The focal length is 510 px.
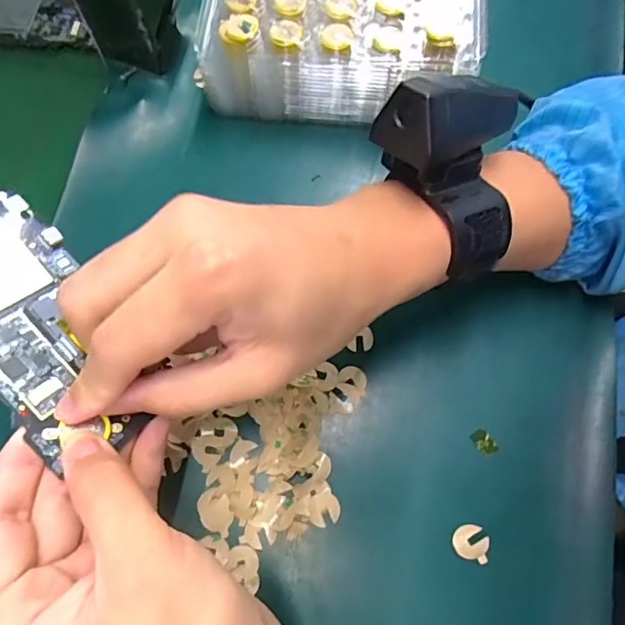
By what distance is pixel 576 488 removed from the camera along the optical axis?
0.27 m

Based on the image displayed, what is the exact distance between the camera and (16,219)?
234mm

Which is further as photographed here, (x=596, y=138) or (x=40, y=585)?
(x=596, y=138)

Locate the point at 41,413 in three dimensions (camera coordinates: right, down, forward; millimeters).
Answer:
(-111, 42, 205)

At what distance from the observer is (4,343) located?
0.688 ft

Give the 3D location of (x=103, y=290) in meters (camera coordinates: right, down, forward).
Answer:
(-0.076, -0.008, 0.184)

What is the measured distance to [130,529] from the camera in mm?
169

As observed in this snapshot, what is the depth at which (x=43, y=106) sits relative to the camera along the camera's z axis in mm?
390

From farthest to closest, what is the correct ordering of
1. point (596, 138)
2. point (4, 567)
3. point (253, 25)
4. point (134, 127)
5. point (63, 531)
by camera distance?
point (134, 127) → point (253, 25) → point (596, 138) → point (63, 531) → point (4, 567)

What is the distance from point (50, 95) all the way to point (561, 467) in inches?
16.89

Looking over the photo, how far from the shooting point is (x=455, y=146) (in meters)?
0.23

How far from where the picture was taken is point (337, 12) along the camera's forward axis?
1.065ft

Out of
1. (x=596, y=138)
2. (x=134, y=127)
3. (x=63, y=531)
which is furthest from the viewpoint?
(x=134, y=127)

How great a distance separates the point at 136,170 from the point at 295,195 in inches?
4.22

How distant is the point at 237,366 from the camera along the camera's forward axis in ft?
0.66

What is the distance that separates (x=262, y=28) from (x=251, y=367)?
229mm

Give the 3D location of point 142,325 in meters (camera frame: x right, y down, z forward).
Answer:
(-0.058, 0.005, 0.174)

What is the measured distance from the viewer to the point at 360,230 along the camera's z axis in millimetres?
222

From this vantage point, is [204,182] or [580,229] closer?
[580,229]

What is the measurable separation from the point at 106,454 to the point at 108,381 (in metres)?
0.03

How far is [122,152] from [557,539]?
352 mm

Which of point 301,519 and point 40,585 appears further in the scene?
point 301,519

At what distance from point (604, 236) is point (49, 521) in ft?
0.95
